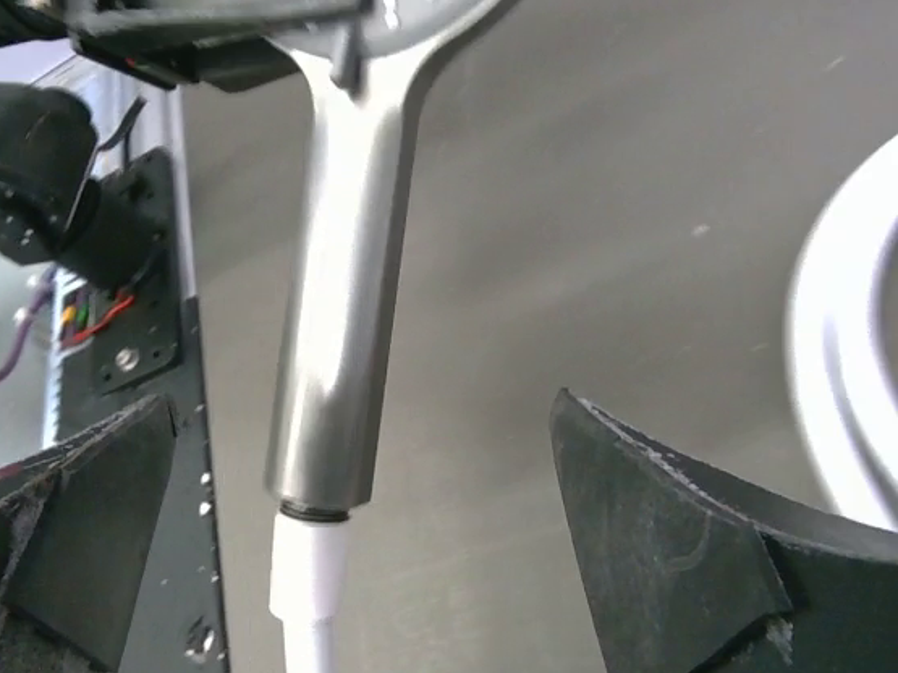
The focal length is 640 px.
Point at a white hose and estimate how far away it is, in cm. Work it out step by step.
Location: (309, 550)
Edge pixels: (271, 609), (335, 613)
Apparent size = sqrt((335 - 271)**2 + (613 - 609)**2) = 64 px
Real size ~ 1.8 cm
Depth = focal length * real size / apparent size = 640 * 1.8 / 64 = 18.0 cm
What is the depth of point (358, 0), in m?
0.18
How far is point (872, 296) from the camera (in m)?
0.24
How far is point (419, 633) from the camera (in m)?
0.28
